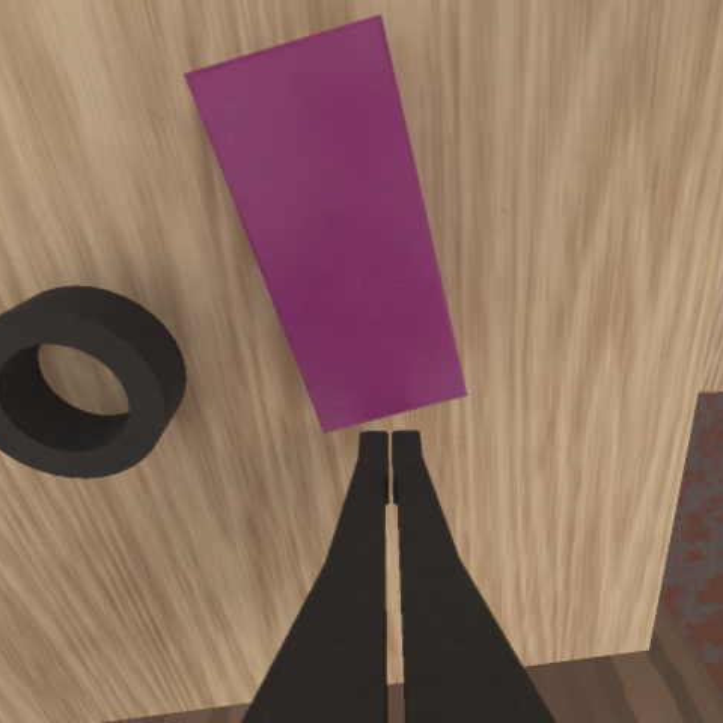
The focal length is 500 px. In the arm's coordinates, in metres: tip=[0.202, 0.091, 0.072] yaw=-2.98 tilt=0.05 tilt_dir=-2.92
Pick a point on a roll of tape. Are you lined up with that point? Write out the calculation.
Roll of tape: pixel (47, 419)
Going straight down, the gripper lands at: (384, 395)
Offset right in the image: about -0.096 m
Offset up in the image: about 0.003 m
Image right, in the arm's axes = (cos(yaw), sin(yaw)) = (cos(-2.98), sin(-2.98)) = (-0.987, -0.161)
Image up, in the arm's axes = (-sin(yaw), cos(yaw)) = (0.161, -0.987)
Move = offset right * image right + offset up * image up = -0.096 * (-0.987, -0.161) + 0.003 * (0.161, -0.987) = (0.095, 0.012) m
Target = tip + move = (0.202, 0.091) + (0.095, 0.012) = (0.297, 0.103) m
Distance to move = sqrt(0.095^2 + 0.012^2) = 0.096 m
Lined up (within 0.02 m)? 0.096 >= 0.02, so no
